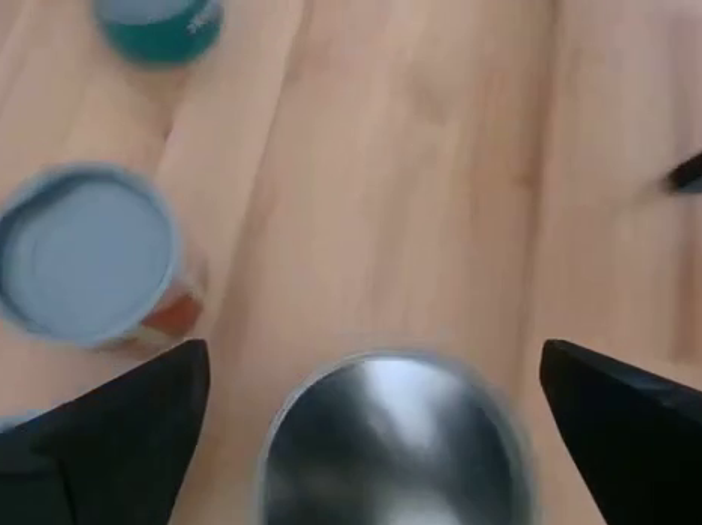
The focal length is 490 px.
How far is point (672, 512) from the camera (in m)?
0.072
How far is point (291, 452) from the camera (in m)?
0.110
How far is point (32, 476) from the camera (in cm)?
5.2
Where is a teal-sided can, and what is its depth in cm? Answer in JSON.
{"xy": [161, 30], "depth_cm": 22.2}
